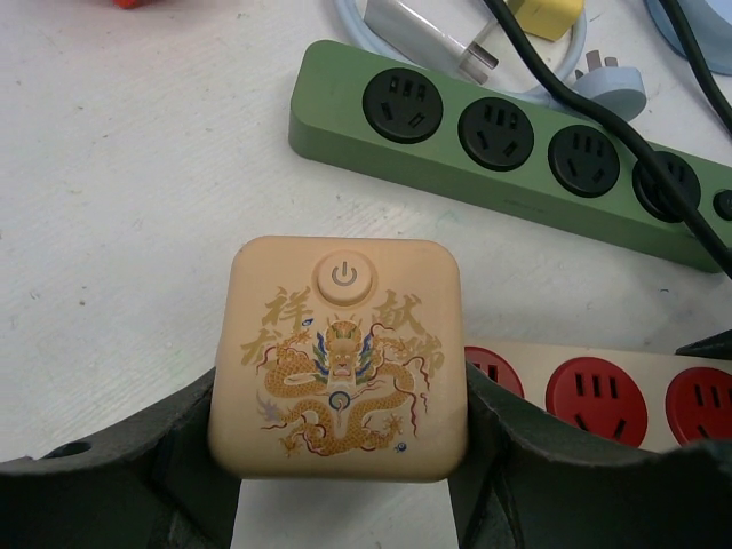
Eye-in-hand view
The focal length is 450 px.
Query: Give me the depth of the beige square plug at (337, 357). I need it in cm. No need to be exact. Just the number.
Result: 10
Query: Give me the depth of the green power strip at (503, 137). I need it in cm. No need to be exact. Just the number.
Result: 20
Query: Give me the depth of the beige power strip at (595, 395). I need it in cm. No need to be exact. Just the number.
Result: 16
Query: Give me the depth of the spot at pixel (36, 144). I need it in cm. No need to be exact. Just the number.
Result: 19
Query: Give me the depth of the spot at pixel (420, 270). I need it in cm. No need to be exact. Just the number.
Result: 11
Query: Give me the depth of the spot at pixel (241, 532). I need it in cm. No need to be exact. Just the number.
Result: 18
